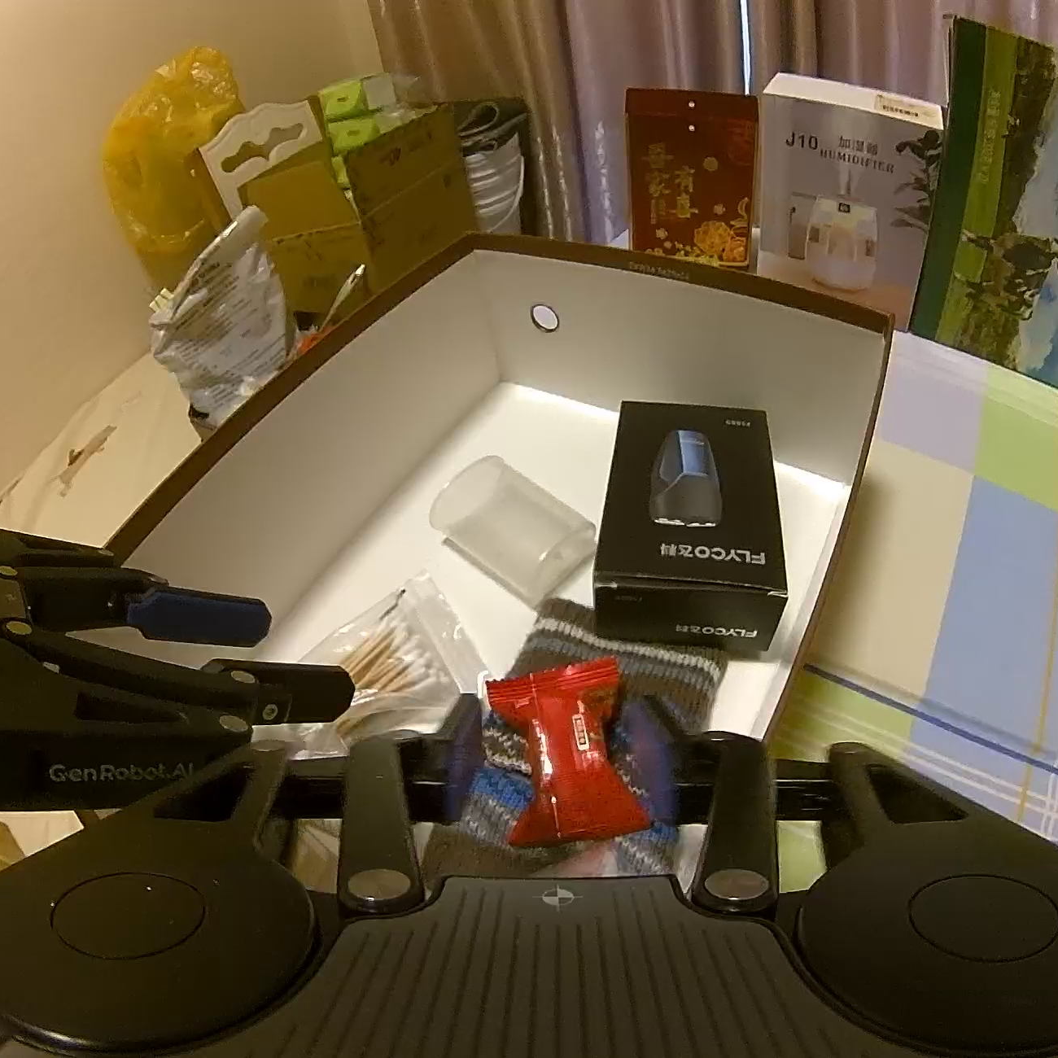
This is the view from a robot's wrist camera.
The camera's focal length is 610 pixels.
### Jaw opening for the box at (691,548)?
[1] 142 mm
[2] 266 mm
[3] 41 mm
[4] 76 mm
4

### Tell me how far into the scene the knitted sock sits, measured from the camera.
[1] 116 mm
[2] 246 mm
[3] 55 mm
2

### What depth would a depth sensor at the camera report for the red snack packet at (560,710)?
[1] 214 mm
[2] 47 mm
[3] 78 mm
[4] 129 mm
1

